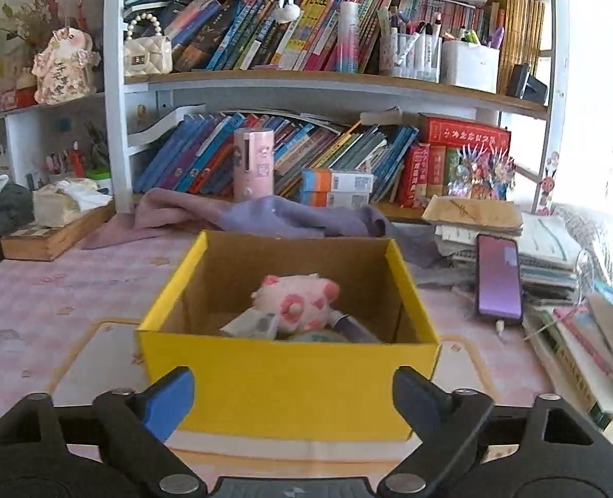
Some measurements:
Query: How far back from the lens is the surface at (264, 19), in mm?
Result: Its depth is about 733mm.
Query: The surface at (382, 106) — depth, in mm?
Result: Looks like 919mm.
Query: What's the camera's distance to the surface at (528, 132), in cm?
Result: It's 92.5cm away.
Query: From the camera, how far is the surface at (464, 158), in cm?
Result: The surface at (464, 158) sits about 77.7cm away.
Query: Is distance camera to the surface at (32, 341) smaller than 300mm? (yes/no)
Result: No.
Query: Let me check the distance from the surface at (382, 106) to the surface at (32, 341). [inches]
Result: I get 35.4in.
